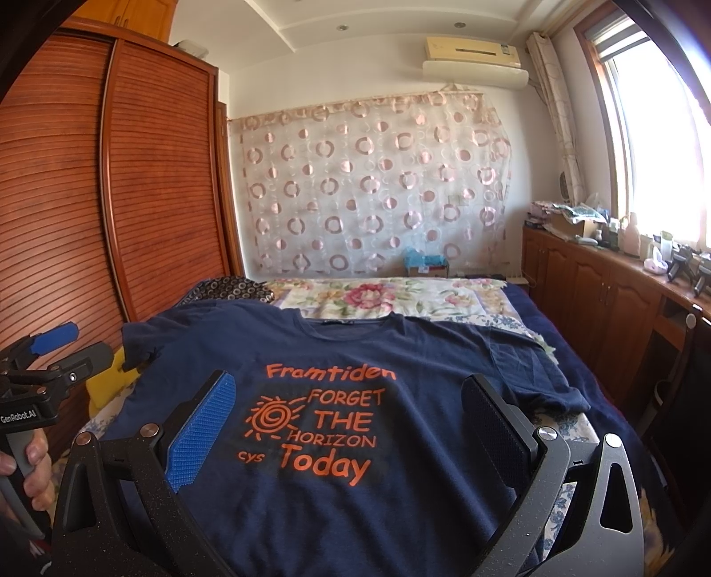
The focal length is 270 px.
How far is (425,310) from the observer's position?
3.739 ft

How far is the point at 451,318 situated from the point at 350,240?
1.299 metres

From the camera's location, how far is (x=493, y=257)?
1963mm

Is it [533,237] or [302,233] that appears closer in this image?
[533,237]

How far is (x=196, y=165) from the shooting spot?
3.445 feet

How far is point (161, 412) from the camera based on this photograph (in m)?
0.282

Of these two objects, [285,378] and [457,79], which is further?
[457,79]

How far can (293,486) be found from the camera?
0.199m

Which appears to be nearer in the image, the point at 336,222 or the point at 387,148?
the point at 387,148

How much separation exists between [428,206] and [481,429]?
6.852 ft

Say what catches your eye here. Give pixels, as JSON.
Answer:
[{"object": "cluttered wooden cabinet", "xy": [613, 284]}]

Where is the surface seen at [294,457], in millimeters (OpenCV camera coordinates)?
(-54, 161, 233)

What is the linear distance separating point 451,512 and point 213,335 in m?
0.395

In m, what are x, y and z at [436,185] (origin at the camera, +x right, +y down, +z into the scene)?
(0.656, -0.821, 1.885)

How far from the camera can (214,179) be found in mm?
1202

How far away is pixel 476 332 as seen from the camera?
0.412 metres

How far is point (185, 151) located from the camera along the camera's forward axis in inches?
37.65

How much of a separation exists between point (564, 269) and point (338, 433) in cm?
172.5
